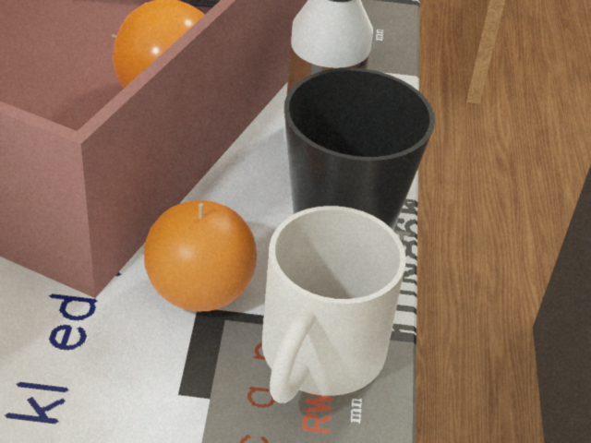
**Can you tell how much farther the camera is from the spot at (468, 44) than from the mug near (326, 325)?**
190.0 cm.

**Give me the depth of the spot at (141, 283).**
62.2 cm.

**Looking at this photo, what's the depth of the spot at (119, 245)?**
61.6 cm.

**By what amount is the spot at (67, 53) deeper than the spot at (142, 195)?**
16.8 cm.

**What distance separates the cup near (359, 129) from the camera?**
65.6 cm.

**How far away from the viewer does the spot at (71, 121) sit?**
72.8 cm.

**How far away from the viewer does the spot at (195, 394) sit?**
56.5 cm.

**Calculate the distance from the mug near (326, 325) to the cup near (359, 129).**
17.2 cm.

